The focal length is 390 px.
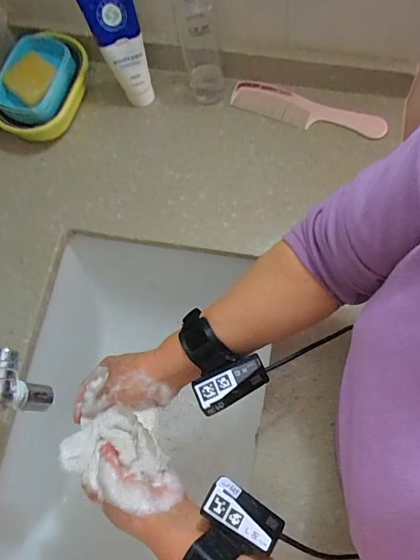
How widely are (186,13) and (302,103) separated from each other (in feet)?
0.598

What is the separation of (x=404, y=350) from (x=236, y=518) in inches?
8.00

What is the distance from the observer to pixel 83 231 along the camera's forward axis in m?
0.559

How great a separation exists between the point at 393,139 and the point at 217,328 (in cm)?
37.5

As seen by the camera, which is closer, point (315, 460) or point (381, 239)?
point (381, 239)

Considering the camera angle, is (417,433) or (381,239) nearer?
(417,433)

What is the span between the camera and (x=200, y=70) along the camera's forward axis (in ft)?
1.963

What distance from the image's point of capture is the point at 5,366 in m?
0.344

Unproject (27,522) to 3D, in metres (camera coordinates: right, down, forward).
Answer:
(-0.229, 0.308, 0.487)

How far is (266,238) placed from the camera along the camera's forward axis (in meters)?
0.520

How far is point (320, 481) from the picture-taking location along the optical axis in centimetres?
39.7

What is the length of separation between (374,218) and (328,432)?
26.6cm

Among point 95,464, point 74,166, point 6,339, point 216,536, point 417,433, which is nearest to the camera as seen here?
point 417,433

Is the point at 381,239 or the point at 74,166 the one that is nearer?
the point at 381,239

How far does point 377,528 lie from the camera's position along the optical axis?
20.7 centimetres

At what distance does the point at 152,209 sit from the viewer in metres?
0.551

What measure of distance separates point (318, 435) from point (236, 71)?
0.508m

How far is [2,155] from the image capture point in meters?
0.617

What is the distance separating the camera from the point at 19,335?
51.8 centimetres

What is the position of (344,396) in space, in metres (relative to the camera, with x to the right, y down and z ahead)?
(0.107, 0.093, 0.290)

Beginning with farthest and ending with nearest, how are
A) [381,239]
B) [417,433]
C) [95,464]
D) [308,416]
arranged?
[308,416] > [95,464] > [381,239] > [417,433]

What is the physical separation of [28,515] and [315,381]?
0.400 m

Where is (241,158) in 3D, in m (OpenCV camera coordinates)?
(0.047, -0.159, 0.560)
